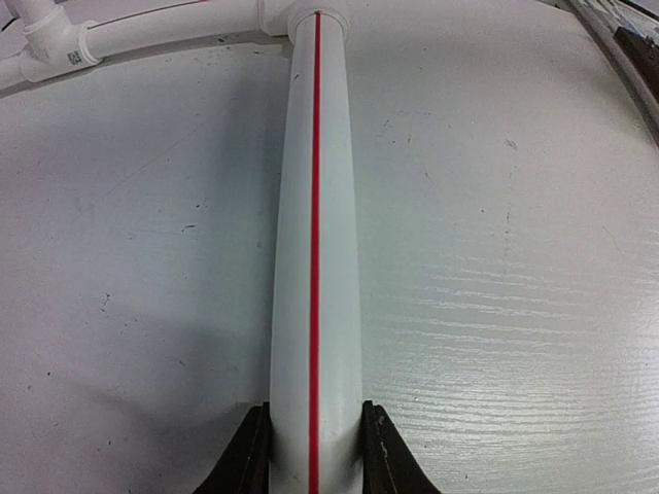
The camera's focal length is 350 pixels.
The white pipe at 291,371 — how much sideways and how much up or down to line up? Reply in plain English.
8 millimetres to the left and 20 millimetres up should do it.
